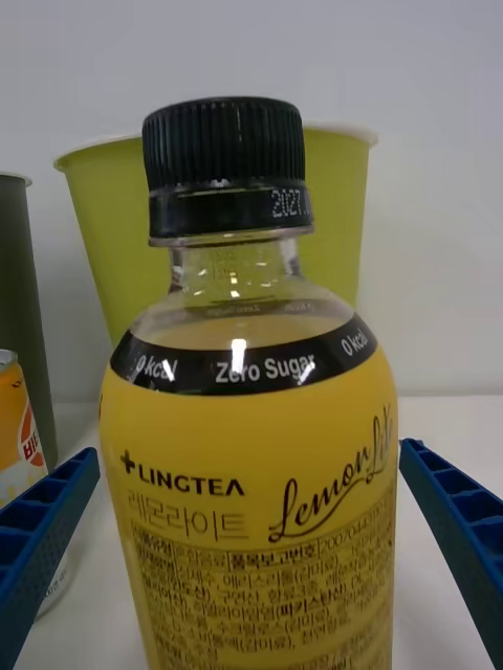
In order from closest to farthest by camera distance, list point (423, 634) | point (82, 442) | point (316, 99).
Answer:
point (423, 634), point (316, 99), point (82, 442)

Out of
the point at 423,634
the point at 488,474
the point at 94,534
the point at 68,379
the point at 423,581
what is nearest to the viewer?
the point at 423,634

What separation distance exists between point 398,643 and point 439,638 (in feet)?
0.063

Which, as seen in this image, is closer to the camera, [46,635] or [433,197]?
[46,635]

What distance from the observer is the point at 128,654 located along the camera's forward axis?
0.188m

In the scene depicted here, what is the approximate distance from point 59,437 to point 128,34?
0.369m

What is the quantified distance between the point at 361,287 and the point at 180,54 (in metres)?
0.261

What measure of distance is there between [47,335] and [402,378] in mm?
386

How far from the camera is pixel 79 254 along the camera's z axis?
1.379ft

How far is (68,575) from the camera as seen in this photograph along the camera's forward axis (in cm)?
23.0

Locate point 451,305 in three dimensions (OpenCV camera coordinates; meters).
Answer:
(0.194, -0.030, 0.394)

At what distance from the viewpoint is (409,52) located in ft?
1.085

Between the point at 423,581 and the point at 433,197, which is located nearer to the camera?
the point at 423,581

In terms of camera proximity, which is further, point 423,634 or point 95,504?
point 95,504

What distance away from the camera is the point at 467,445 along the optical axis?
1.079ft

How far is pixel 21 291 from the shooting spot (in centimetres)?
27.7

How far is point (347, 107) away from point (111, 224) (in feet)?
0.818

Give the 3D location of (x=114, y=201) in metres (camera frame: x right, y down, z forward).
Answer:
(-0.067, -0.067, 0.203)

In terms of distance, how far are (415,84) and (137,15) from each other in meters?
0.240

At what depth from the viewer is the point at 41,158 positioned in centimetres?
39.3

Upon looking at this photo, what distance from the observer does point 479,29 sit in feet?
1.053

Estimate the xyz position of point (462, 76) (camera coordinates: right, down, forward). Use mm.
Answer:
(173, -212, 332)

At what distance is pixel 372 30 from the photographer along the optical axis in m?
0.329
